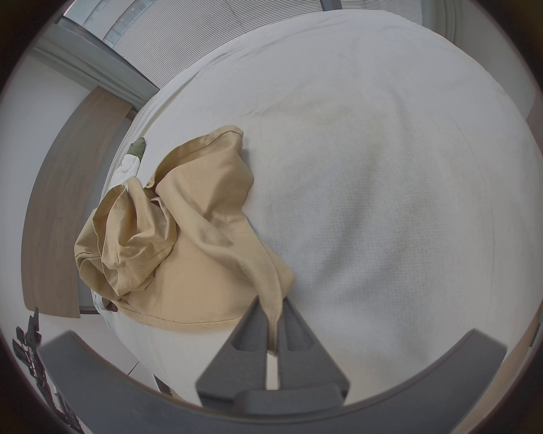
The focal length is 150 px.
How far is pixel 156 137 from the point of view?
0.317m

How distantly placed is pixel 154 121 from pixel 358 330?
73.5cm

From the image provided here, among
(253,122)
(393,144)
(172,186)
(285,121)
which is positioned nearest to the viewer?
(393,144)

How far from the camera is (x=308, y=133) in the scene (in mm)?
134

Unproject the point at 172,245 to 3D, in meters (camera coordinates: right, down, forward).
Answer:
(-0.122, 0.035, 0.160)

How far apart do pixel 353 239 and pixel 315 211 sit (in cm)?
3.7

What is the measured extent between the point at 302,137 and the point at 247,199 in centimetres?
8.4

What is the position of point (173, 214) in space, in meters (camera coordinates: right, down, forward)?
(-0.091, -0.003, 0.122)

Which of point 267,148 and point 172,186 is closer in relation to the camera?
point 172,186

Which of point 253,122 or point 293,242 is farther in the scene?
point 253,122

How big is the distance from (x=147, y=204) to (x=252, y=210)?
0.125 meters

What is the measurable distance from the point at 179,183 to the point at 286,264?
0.422 ft

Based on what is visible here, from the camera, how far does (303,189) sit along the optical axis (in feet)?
0.404

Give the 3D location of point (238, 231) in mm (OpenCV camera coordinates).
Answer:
(-27, 12, 124)

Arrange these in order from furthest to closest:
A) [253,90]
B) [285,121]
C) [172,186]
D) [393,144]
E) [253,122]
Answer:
[253,90] > [253,122] > [285,121] > [172,186] > [393,144]

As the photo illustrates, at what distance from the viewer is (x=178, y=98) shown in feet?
1.153

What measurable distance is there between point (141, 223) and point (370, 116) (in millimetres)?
278

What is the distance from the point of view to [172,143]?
0.835 ft

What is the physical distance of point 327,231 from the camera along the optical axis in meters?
0.107

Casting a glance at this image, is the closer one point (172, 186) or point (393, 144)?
point (393, 144)

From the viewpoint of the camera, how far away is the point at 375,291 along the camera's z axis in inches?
3.30

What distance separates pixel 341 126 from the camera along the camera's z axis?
0.397ft

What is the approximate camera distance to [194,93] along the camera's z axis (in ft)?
0.983
